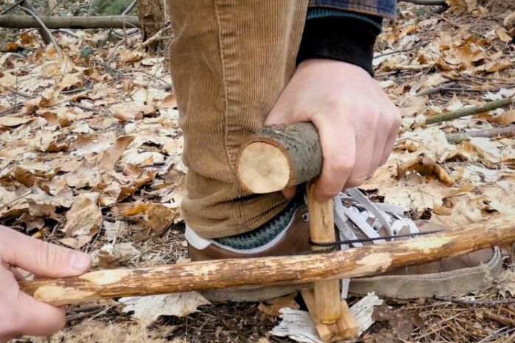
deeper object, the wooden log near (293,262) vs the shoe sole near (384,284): the shoe sole
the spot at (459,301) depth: 23 inches
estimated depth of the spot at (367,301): 23 inches
